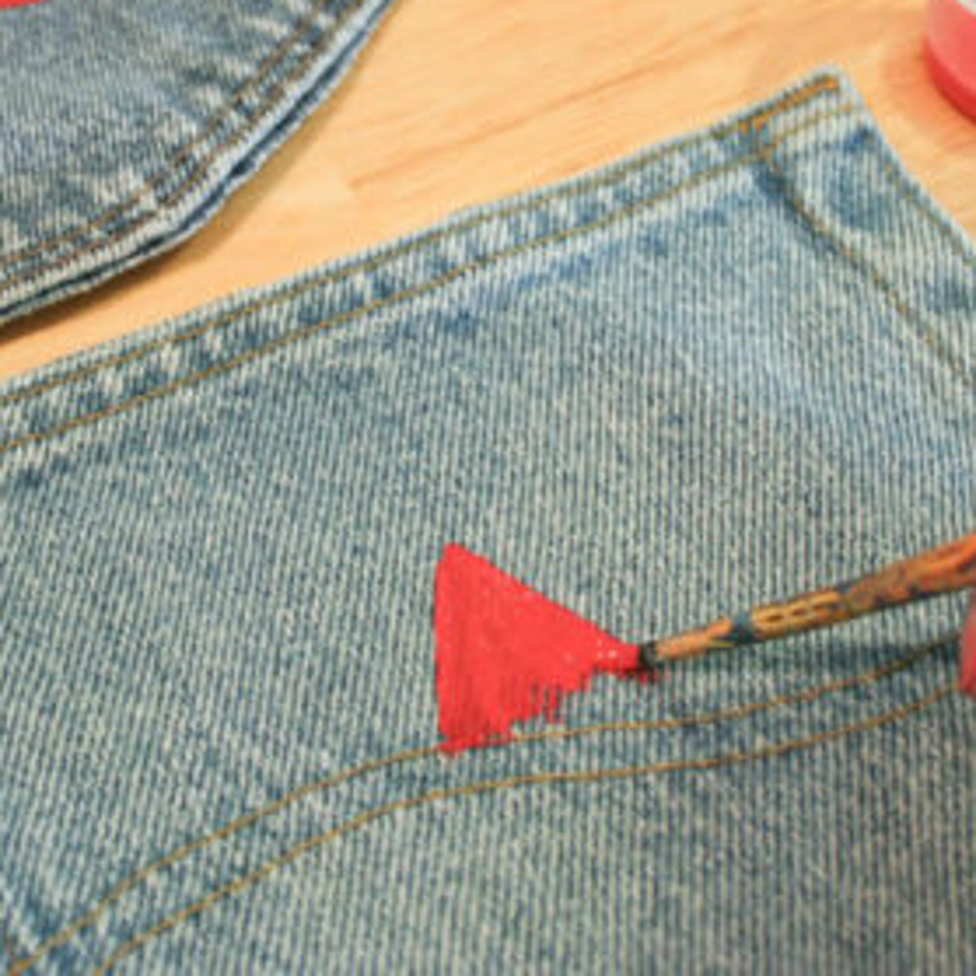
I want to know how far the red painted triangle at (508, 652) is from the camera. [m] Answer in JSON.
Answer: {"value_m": 0.279}
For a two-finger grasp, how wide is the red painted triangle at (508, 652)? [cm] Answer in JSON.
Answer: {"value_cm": 2.4}
